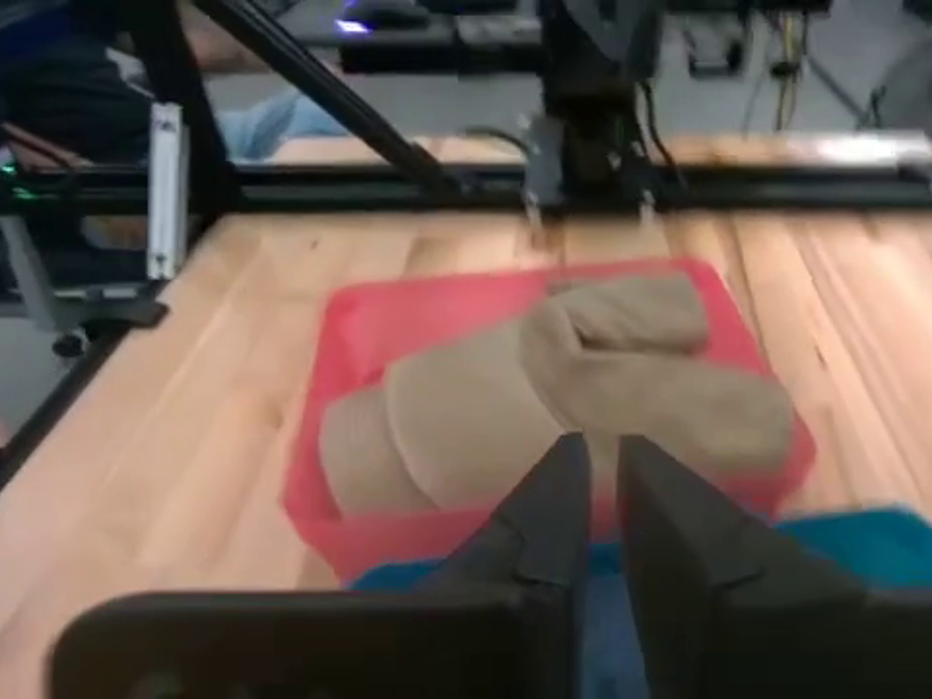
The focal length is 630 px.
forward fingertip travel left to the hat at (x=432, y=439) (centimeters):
18.1
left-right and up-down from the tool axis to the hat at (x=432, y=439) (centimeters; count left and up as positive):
+6.8, -9.3
